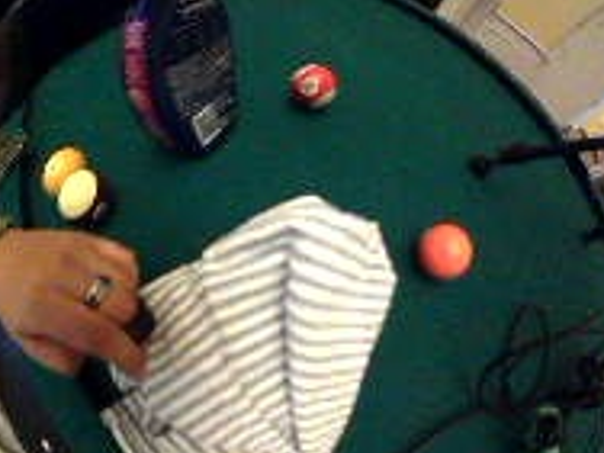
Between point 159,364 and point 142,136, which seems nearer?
point 159,364

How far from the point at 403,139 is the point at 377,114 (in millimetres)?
56

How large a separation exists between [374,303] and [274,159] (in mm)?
193

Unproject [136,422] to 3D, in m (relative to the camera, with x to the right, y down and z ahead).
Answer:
(-0.143, 0.157, 0.132)

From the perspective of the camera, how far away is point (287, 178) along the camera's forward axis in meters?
0.275

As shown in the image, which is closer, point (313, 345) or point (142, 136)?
point (313, 345)

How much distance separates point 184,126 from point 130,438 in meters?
0.290

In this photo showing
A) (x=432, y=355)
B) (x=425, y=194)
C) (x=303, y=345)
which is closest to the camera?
(x=303, y=345)

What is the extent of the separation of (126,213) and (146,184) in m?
0.040

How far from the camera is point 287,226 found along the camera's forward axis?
159 mm

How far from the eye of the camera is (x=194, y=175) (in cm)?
26.5

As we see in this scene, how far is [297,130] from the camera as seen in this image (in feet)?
1.021

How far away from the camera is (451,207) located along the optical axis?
292 millimetres

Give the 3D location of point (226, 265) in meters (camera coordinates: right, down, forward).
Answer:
(-0.056, 0.027, 0.176)

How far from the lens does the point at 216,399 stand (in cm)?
14.1

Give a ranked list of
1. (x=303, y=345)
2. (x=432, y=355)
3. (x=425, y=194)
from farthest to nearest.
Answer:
1. (x=425, y=194)
2. (x=432, y=355)
3. (x=303, y=345)

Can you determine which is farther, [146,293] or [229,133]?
[229,133]

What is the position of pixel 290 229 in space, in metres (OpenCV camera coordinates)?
(-0.007, 0.002, 0.157)

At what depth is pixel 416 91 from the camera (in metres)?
0.401

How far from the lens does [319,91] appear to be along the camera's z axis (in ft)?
0.963

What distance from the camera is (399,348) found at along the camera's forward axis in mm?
209

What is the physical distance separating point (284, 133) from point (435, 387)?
0.338 meters

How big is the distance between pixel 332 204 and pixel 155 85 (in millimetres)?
201
